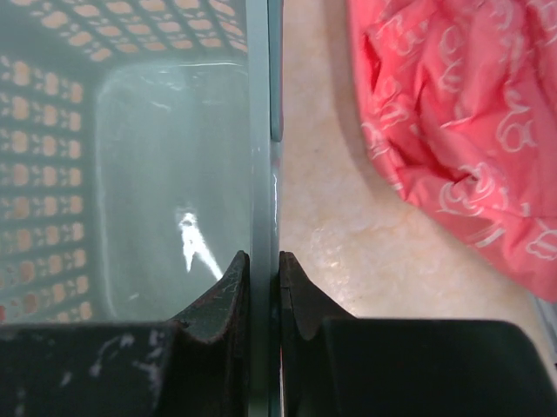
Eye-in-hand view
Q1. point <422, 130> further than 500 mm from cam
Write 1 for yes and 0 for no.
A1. 0

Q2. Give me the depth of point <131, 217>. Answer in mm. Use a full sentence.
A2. Measured from the camera, point <131, 217> is 286 mm away.

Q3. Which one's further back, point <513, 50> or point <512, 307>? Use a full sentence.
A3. As for point <513, 50> and point <512, 307>, the farther away is point <512, 307>.

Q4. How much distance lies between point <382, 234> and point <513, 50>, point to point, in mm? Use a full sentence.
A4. The segment joining point <382, 234> and point <513, 50> has a length of 207 mm.

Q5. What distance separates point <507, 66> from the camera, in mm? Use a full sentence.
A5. In this image, the depth of point <507, 66> is roughly 302 mm.

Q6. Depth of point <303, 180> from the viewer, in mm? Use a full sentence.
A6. The distance from the camera to point <303, 180> is 375 mm.

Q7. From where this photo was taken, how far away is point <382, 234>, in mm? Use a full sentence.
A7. The z-distance from the camera to point <382, 234> is 372 mm.

